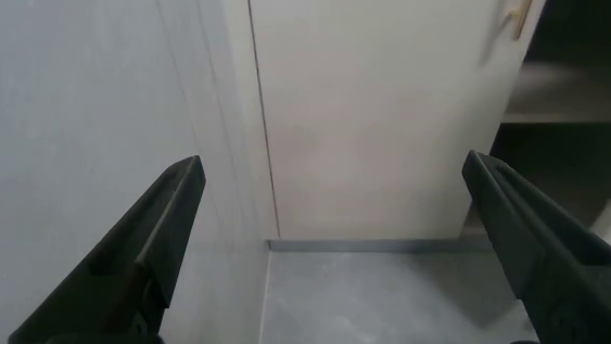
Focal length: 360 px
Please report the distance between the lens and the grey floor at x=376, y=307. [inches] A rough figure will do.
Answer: Maybe 30 inches.
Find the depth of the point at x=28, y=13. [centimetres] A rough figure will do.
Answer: It's 16 centimetres away.
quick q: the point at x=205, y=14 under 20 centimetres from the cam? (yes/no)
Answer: no
